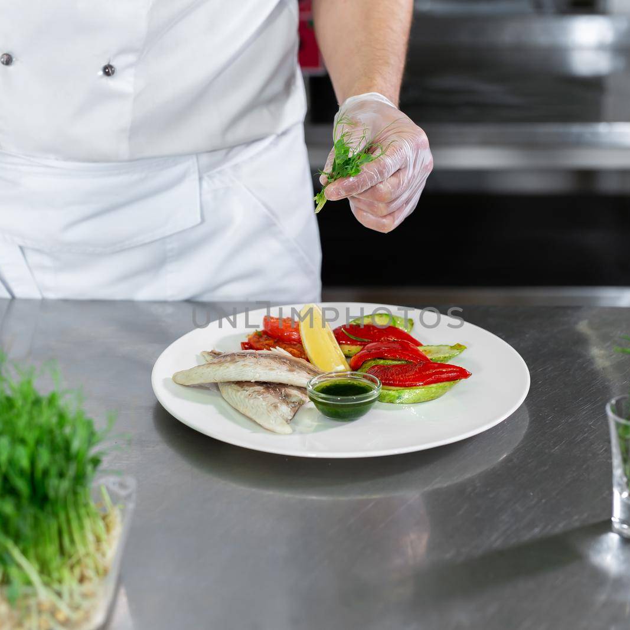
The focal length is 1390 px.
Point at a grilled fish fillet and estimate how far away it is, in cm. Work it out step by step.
Location: (250, 369)
Endpoints: (172, 375), (317, 368)
Apparent size = √((317 − 172)² + (375 − 368)²) = 145 px
True size ≈ 12.0 cm
Distance = focal length × true size ÷ apparent size = 1390 × 12.0 ÷ 145 = 115.0 cm
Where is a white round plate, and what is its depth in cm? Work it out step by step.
Location: (373, 427)
Endpoints: (155, 393), (526, 390)
Apparent size = √((526 − 155)² + (393 − 390)²) = 371 px
True size ≈ 30.7 cm
Distance = focal length × true size ÷ apparent size = 1390 × 30.7 ÷ 371 = 115.0 cm
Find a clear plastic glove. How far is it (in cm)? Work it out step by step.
Location: (387, 169)
Endpoints: (373, 91), (387, 231)
Apparent size = √((387 − 373)² + (231 − 91)²) = 141 px
True size ≈ 12.7 cm
Distance = focal length × true size ÷ apparent size = 1390 × 12.7 ÷ 141 = 125.2 cm
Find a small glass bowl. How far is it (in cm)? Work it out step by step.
Location: (344, 401)
Endpoints: (310, 396), (380, 392)
Apparent size = √((380 − 310)² + (396 − 392)²) = 70 px
True size ≈ 5.7 cm
Distance = focal length × true size ÷ apparent size = 1390 × 5.7 ÷ 70 = 113.2 cm
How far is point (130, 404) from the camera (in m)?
1.190
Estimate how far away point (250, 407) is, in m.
1.123
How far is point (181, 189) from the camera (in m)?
1.430
